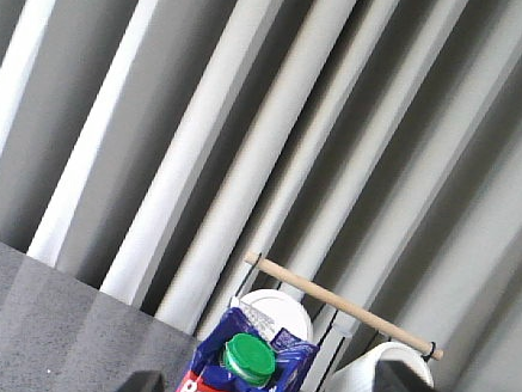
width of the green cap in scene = 3.0 centimetres
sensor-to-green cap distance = 32.8 centimetres
